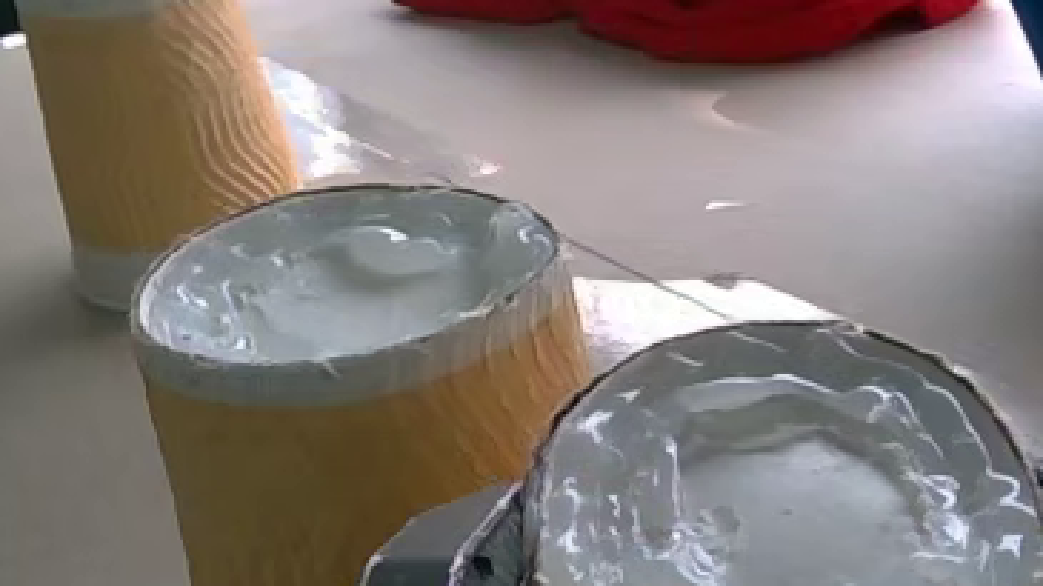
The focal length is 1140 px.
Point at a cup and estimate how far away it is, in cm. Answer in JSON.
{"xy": [170, 138], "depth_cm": 28.7}
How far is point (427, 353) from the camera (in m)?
0.127
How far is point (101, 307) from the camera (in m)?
0.316
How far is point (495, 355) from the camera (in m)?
0.133
